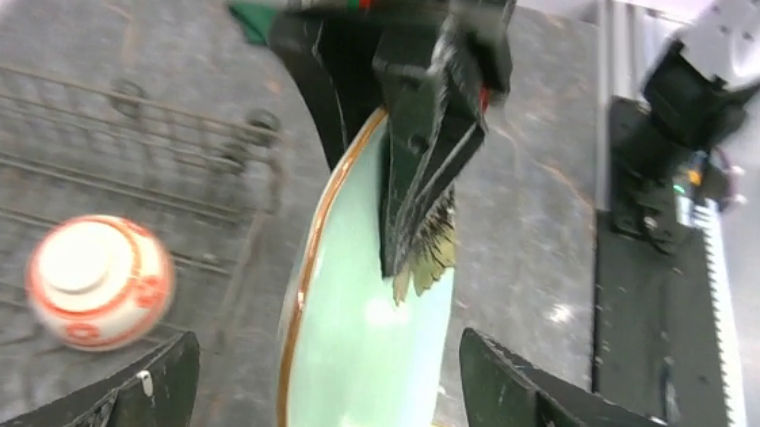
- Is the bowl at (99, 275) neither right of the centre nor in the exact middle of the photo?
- Yes
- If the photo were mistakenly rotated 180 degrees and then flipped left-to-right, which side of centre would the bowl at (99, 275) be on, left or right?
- Left
